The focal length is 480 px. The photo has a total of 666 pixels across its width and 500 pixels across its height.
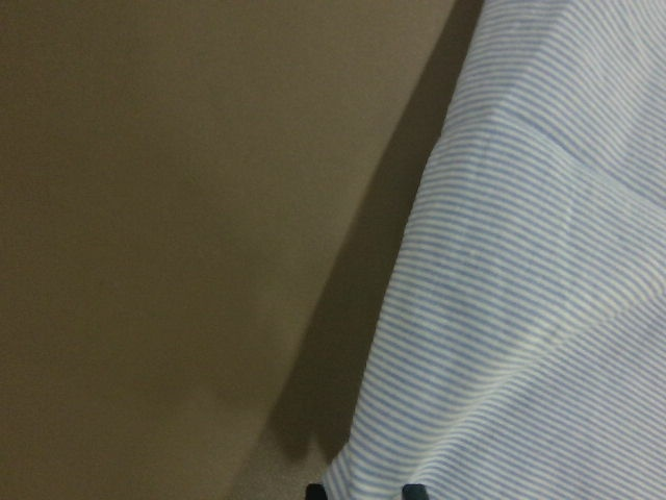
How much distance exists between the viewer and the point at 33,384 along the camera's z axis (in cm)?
15.0

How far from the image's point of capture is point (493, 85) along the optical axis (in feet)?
0.582

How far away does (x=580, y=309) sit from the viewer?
0.188 meters

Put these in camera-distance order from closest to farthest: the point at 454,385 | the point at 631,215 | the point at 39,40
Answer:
the point at 39,40 → the point at 454,385 → the point at 631,215

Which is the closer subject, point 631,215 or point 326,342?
point 326,342

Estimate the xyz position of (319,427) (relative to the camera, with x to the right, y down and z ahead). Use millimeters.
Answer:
(-5, 62, 172)

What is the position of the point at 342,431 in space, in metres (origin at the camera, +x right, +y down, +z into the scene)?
(0.003, 0.064, 0.174)

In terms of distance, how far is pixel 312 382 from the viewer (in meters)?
0.170

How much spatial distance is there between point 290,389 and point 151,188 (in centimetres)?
8.2

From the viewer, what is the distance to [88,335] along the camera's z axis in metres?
0.153

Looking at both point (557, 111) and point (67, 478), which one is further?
point (557, 111)

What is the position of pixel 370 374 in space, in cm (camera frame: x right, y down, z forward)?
(1.3, 4.3, 17.2)

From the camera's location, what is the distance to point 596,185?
7.68 inches

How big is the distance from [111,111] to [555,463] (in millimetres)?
213

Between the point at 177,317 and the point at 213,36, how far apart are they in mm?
92

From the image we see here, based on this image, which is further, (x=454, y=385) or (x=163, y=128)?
(x=454, y=385)

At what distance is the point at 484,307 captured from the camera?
17.5 centimetres

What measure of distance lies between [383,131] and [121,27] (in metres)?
0.091

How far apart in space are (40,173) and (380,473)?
0.147 metres

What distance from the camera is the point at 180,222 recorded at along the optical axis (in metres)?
0.158

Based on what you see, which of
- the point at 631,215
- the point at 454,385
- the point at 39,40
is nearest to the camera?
the point at 39,40

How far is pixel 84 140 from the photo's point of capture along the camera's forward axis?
0.150 meters

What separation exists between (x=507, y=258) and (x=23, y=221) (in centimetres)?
16.2
